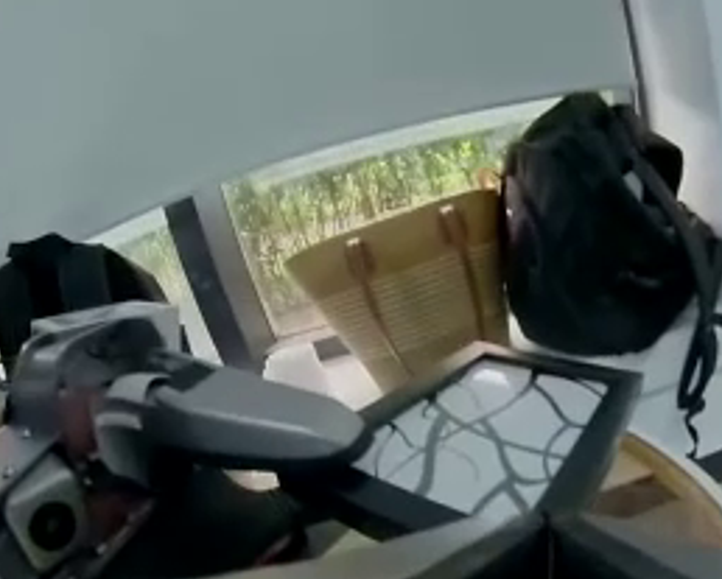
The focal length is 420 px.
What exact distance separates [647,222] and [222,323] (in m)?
0.751

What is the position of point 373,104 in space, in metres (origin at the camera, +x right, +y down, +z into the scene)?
(0.006, -0.285, 0.656)

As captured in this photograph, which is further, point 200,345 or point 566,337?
point 200,345

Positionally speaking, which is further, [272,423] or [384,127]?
[384,127]

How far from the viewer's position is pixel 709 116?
0.412 metres

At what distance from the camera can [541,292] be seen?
1.528ft

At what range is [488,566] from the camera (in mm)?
70

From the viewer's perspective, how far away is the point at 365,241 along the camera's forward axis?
57.3 centimetres

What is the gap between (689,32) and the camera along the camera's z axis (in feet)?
1.337

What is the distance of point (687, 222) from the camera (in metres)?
0.366

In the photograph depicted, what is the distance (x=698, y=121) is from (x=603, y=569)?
0.631 m

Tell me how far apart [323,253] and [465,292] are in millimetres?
197

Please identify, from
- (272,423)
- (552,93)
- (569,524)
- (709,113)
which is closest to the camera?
(569,524)

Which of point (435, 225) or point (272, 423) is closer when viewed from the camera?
point (272, 423)

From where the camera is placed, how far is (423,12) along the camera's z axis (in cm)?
61.0

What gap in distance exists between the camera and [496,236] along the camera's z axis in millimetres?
547

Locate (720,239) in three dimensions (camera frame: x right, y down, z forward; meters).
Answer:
(0.462, -0.074, 0.416)

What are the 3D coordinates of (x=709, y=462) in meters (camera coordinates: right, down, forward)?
(0.558, 0.310, 0.511)

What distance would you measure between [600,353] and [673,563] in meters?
0.505

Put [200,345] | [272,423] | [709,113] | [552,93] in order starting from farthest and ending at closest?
[200,345] → [552,93] → [709,113] → [272,423]

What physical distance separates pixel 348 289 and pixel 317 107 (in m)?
0.299

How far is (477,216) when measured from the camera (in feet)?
1.782

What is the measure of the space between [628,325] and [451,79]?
1.514 feet
